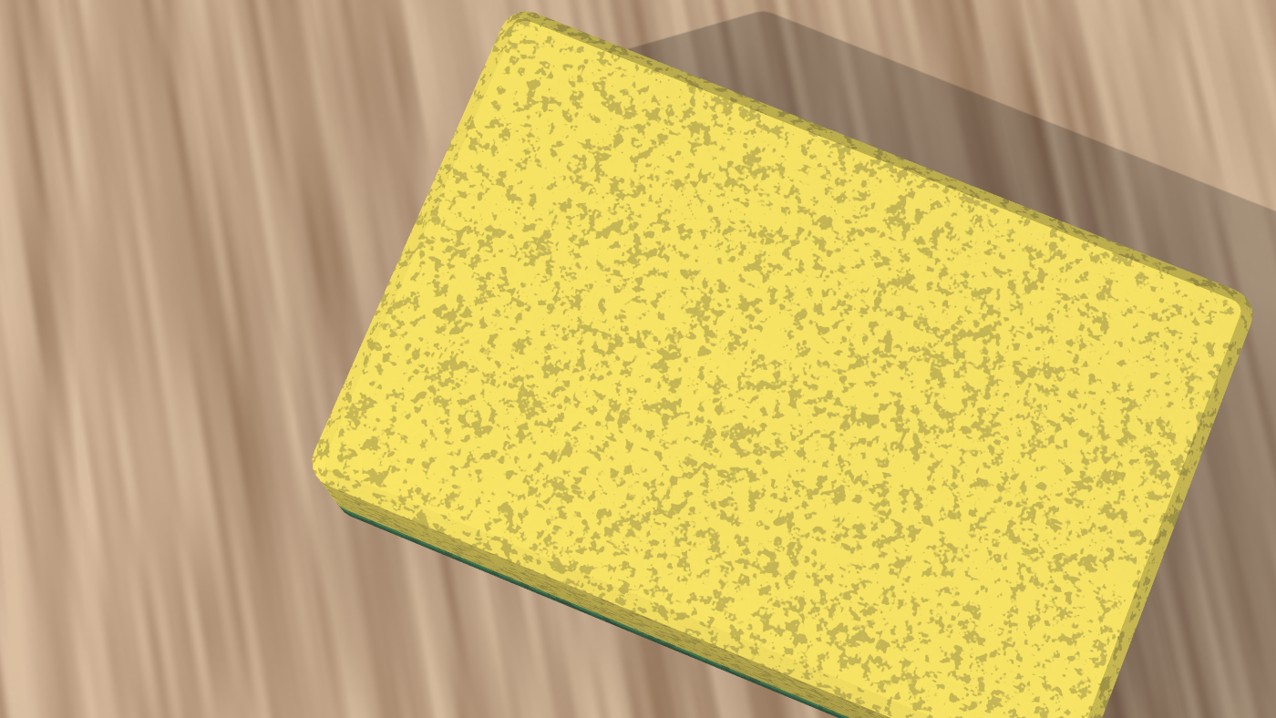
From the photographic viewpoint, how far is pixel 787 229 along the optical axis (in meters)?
0.37

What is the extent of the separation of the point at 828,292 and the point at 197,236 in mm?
98

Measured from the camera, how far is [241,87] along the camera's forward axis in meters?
0.41

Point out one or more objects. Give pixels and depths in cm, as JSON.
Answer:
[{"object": "sponge", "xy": [778, 394], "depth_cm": 36.7}]

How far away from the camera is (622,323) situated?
369 mm

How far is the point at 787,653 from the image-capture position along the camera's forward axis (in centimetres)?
36.1

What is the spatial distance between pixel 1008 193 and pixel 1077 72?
0.02 meters

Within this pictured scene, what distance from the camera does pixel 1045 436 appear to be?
36.6 cm

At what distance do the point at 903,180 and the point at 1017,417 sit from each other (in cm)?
3.6

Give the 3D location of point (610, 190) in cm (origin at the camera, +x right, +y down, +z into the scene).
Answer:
(-0.4, -2.3, 37.3)

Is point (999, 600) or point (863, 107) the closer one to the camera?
point (999, 600)

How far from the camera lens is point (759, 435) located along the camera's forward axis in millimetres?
366

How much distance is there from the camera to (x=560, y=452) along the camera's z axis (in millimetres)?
366

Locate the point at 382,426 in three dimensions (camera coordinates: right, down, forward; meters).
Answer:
(-0.034, 0.009, 0.367)

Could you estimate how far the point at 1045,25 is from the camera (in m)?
0.41

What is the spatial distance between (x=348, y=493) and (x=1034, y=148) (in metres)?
0.12

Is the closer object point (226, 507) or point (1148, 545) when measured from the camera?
point (1148, 545)

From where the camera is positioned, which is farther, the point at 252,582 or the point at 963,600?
the point at 252,582
